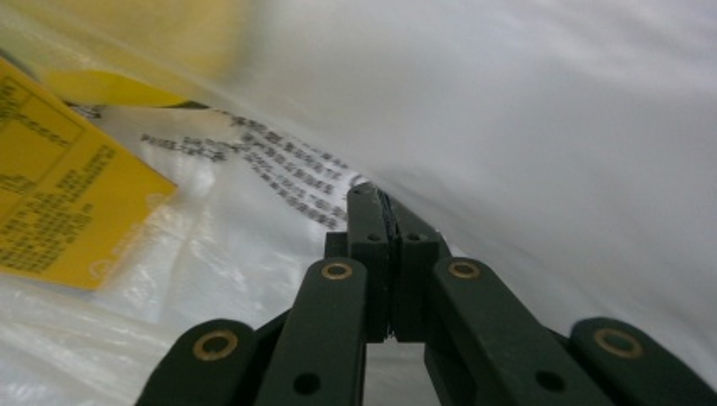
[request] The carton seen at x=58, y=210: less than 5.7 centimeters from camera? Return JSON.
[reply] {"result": false}
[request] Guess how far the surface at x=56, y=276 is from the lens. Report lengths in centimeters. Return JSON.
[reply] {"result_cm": 9.9}
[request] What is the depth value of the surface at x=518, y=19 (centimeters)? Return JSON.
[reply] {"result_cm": 14.2}
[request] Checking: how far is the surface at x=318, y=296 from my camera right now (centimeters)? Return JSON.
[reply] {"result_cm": 6.5}
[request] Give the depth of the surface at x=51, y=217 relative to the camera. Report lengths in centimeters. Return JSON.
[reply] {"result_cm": 9.1}
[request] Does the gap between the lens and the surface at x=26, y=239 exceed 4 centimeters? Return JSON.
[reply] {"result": true}
